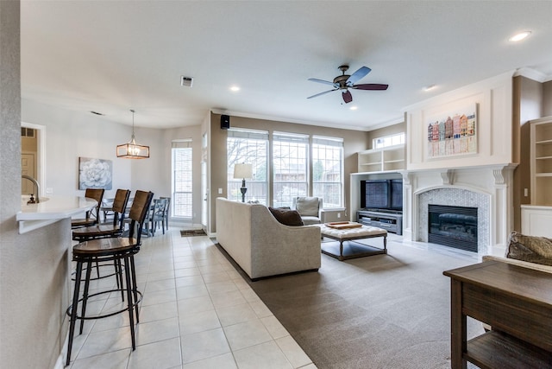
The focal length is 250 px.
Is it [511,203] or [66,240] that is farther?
[511,203]

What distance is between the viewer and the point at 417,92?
456cm

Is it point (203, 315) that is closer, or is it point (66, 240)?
point (66, 240)

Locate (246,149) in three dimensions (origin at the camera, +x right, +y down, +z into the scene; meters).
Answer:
(-0.72, -0.84, 5.96)

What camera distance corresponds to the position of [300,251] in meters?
3.35

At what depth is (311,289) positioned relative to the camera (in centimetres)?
283

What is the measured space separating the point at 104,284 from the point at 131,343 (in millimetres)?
1476

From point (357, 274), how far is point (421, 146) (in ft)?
11.0

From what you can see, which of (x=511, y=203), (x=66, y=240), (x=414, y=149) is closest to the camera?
(x=66, y=240)

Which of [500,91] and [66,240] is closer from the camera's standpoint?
[66,240]

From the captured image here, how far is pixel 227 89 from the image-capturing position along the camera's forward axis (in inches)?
172

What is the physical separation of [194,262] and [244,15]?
3.36m

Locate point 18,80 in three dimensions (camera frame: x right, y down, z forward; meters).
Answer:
(-1.11, -0.45, 1.06)

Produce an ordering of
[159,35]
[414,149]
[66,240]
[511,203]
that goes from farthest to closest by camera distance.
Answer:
[414,149], [511,203], [159,35], [66,240]

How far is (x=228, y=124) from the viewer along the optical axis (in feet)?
18.5

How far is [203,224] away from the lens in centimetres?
664

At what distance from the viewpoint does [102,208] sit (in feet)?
15.0

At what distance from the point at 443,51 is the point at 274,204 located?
14.4ft

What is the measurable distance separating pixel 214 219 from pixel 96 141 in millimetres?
3709

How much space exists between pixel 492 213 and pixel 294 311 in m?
3.86

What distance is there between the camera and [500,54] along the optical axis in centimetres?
327

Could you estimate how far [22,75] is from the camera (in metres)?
3.72

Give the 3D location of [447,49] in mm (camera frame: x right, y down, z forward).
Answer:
(2176, -1710, 3129)
